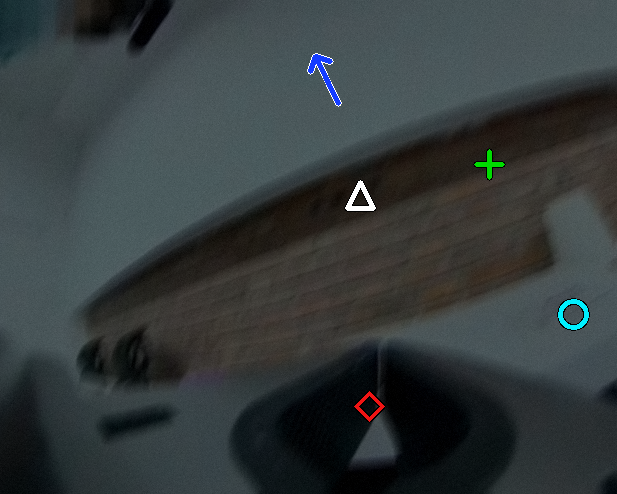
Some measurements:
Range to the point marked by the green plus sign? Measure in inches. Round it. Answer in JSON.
{"estimate_in": 19}
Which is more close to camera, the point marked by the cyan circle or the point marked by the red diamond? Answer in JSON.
{"estimate": "point marked by the red diamond"}
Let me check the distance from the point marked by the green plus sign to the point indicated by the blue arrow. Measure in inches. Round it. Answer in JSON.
{"estimate_in": 26}
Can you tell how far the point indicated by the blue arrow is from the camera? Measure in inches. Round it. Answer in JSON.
{"estimate_in": 25}
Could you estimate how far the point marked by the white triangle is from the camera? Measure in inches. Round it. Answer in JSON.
{"estimate_in": 26}
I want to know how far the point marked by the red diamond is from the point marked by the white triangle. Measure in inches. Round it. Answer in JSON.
{"estimate_in": 25}
